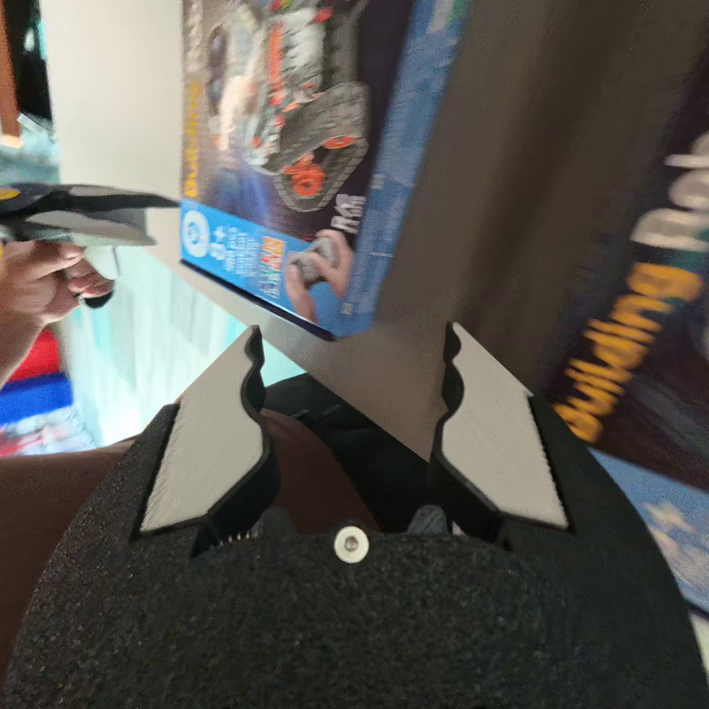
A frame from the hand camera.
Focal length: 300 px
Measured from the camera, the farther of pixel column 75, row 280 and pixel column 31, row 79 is pixel column 31, row 79.
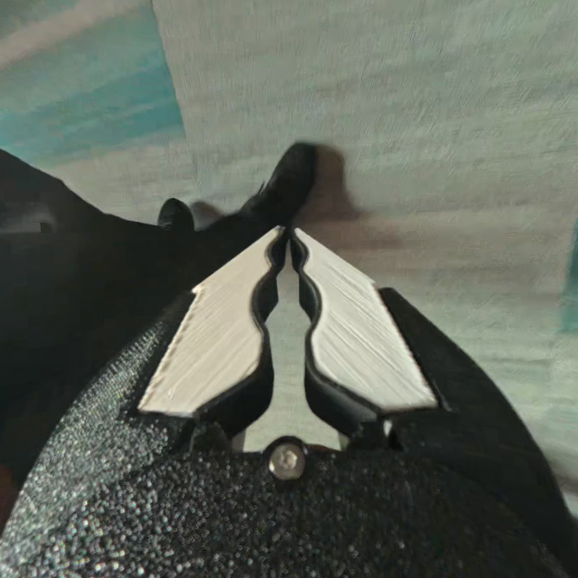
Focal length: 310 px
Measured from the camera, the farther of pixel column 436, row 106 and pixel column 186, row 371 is pixel column 436, row 106.
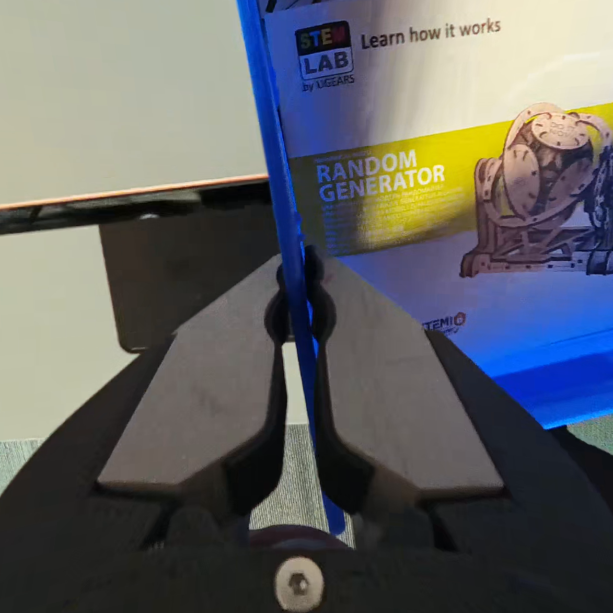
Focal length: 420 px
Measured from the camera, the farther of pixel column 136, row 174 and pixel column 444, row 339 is pixel column 136, row 174.
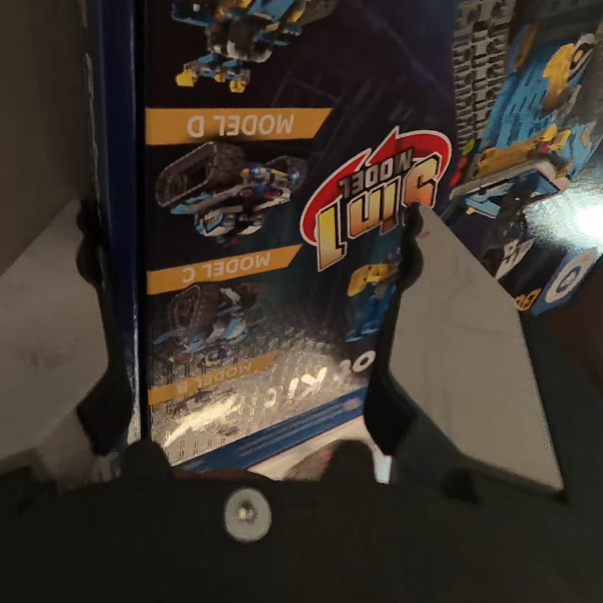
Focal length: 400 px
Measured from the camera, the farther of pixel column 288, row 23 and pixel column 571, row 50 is pixel column 571, row 50.
